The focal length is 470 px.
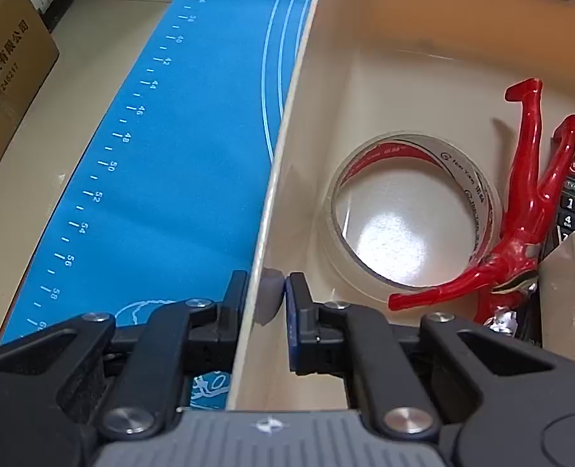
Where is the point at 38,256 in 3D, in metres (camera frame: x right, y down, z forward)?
(-0.135, 0.016, 0.234)

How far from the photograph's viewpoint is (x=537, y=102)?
8.60 inches

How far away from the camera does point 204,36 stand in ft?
0.937

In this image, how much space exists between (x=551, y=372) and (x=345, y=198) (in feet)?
0.566

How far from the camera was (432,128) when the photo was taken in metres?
0.253

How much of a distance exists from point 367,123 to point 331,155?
38mm

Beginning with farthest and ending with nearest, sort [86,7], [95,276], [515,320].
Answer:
[86,7] > [95,276] > [515,320]

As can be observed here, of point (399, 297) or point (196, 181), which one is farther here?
point (196, 181)

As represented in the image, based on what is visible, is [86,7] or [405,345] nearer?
[405,345]

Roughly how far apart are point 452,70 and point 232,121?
0.450ft

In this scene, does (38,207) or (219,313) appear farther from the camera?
(38,207)

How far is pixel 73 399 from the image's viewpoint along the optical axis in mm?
68

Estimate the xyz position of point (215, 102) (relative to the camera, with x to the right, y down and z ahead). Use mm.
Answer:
(-42, -75, 266)

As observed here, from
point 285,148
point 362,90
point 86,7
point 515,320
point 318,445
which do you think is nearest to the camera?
point 318,445

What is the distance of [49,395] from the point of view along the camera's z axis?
62mm

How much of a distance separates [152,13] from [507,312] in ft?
3.067

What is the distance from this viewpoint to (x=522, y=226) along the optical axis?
20.2 centimetres

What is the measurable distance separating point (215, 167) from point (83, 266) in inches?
3.49

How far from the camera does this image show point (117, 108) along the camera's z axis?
266 mm

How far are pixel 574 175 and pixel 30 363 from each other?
9.99 inches

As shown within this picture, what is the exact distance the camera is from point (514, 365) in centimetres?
7.4

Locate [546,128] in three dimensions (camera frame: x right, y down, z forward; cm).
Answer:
(15.7, -5.8, 25.1)

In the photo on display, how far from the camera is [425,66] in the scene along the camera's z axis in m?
0.267
